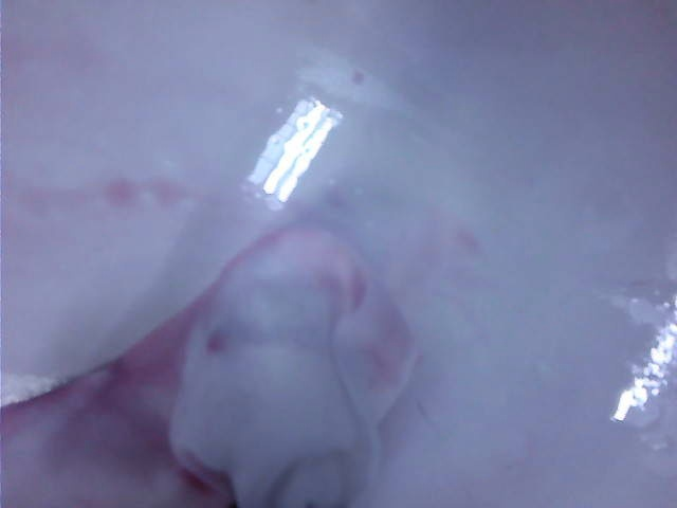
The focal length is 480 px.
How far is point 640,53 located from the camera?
4.03 inches

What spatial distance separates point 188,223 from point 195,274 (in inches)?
0.44

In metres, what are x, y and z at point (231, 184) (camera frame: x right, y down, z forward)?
(-0.024, -0.015, 0.103)

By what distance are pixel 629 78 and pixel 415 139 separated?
0.155ft

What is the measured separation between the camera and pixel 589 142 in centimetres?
10.8

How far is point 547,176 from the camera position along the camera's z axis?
110 mm

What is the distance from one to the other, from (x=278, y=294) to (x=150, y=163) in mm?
38

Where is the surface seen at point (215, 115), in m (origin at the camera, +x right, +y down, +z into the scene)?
(-0.027, -0.028, 0.100)

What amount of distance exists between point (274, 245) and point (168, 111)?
0.113ft

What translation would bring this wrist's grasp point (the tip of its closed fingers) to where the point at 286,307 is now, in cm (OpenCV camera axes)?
(-0.3, -2.5, 0.6)

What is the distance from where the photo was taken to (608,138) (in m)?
0.11

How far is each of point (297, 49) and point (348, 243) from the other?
0.04 metres

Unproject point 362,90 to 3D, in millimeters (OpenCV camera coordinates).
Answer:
(4, -35, 104)

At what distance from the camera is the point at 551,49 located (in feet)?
0.34

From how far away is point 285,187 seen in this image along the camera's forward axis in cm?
10.4

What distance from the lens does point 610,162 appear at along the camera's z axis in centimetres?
10.8

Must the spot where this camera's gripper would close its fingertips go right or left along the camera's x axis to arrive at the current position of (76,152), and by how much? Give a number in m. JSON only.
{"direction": "left", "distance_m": 0.045}

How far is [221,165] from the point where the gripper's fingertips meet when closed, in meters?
0.06

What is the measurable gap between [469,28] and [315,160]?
4.4cm

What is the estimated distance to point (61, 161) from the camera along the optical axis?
98mm

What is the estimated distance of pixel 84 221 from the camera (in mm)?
101
